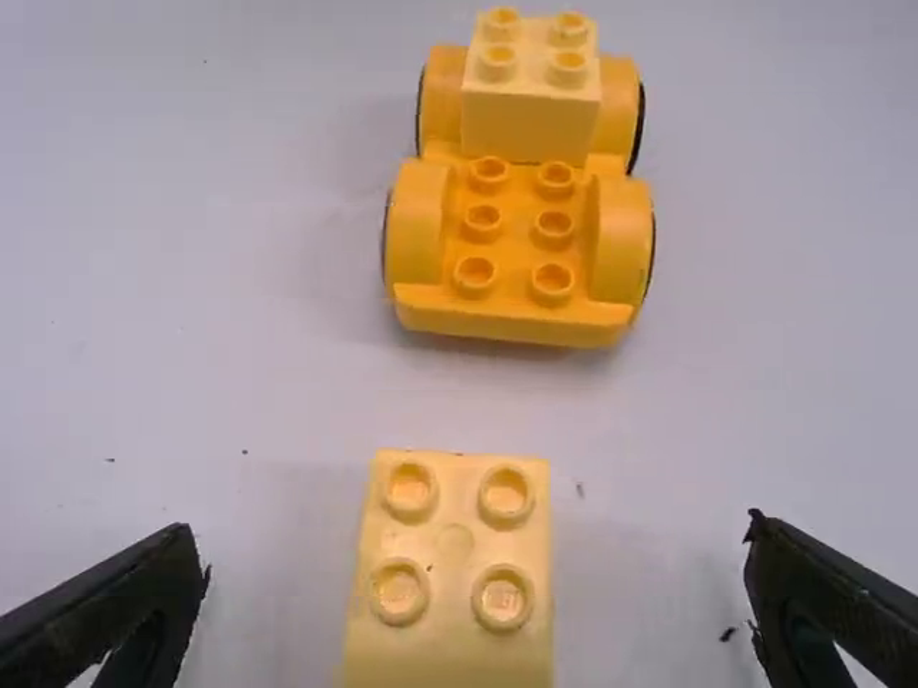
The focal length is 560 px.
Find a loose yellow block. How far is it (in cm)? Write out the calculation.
Pixel: (452, 647)
Endpoints: (356, 568), (551, 568)
Size in pixels = 551 - 356 = 195 px
Actual size ≈ 3.1 cm
Distance from the camera = focal length · actual size / size in pixels = 560 · 3.1 / 195 = 8.9 cm
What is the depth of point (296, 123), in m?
0.180
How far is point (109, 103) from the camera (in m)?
0.183
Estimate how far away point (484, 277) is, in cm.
12.2
